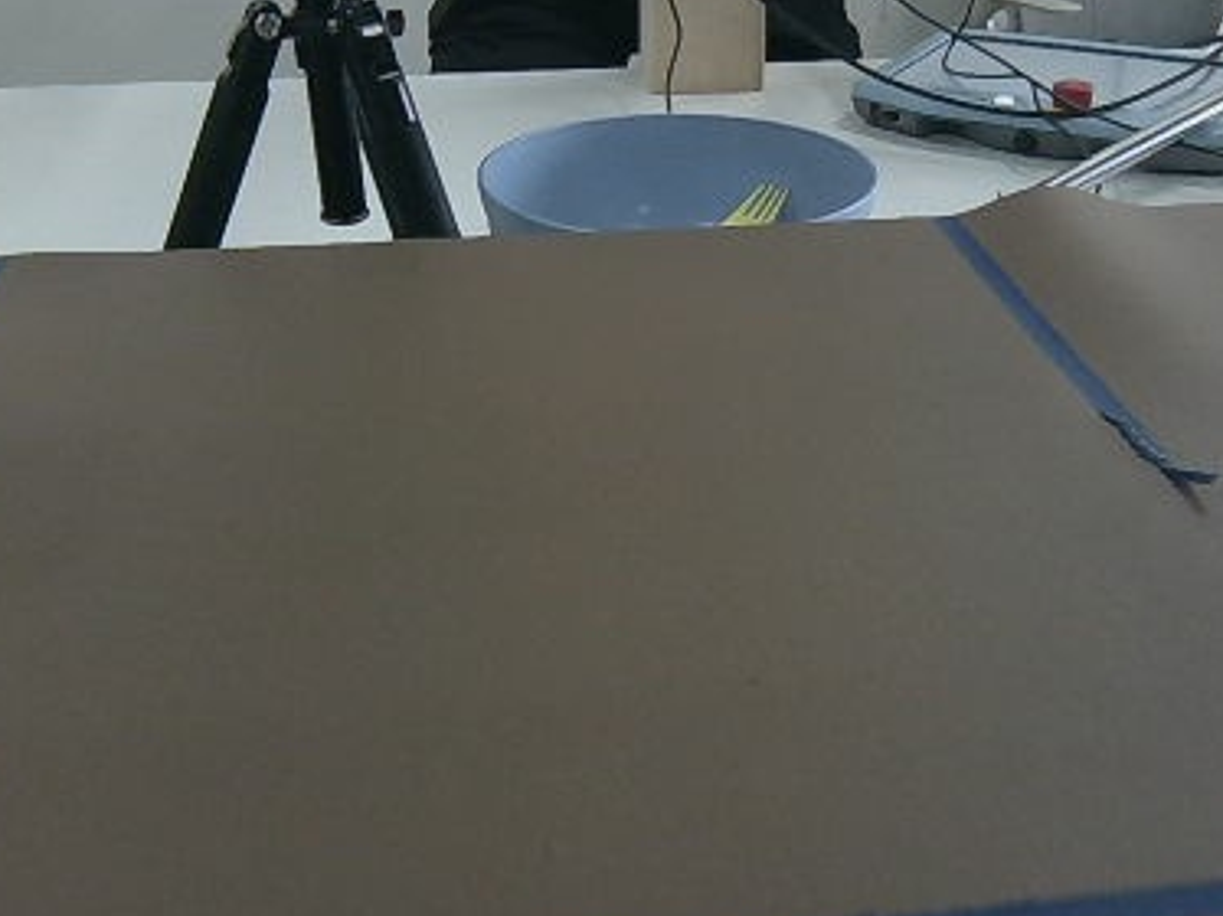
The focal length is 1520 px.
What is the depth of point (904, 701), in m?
0.36
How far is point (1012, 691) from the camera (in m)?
0.37
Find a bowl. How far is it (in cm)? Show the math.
Location: (632, 171)
Edge pixels: (478, 177), (871, 166)
Size in pixels = √((871 - 478)² + (177 - 166)²) = 393 px
Real size ≈ 19.5 cm
Depth = focal length · real size / size in pixels = 1520 · 19.5 / 393 = 75.4 cm
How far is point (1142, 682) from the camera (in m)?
0.37
